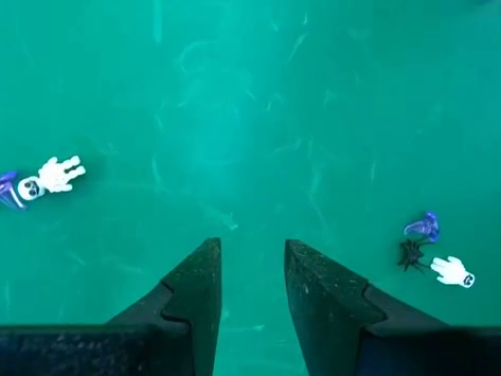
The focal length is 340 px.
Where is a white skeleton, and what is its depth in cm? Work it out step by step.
Pixel: (56, 173)
Edge pixels: (47, 162), (54, 191)
Apparent size = √((54 - 47)² + (191 - 162)²) = 30 px
True size ≈ 1.7 cm
Distance from the camera = focal length × true size / apparent size = 340 × 1.7 / 30 = 19.3 cm
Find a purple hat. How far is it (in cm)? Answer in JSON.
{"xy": [426, 227], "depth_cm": 25.7}
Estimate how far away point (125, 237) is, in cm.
20.7
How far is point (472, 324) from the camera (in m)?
0.282
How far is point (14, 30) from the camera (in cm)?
18.4
